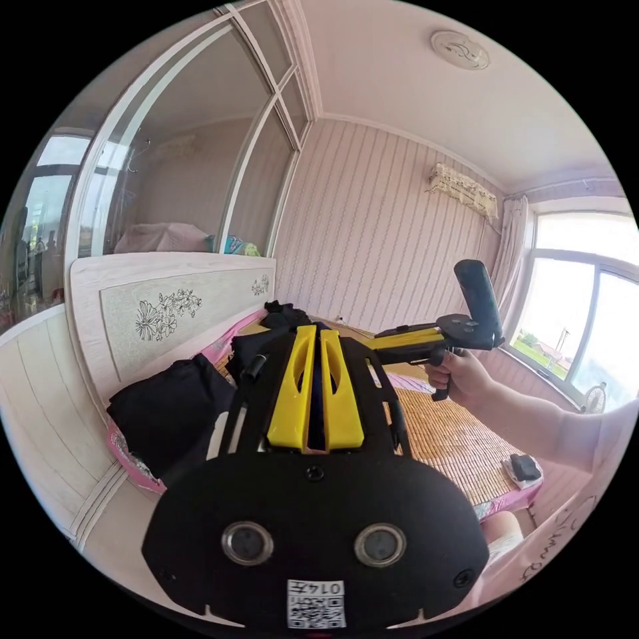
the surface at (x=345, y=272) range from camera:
1.9 metres.
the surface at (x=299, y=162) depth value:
1.4 metres.
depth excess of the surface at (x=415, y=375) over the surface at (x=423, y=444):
0.7 metres.
